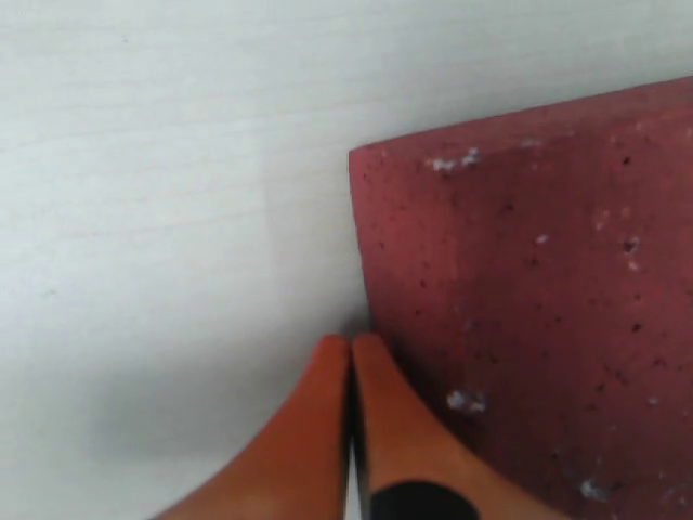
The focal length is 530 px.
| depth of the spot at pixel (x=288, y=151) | 12.4 cm |
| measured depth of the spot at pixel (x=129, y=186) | 11.7 cm |
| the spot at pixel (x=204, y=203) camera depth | 12.2 cm |
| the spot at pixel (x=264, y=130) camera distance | 12.3 cm |
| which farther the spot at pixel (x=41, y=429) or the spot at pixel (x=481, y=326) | the spot at pixel (x=41, y=429) |
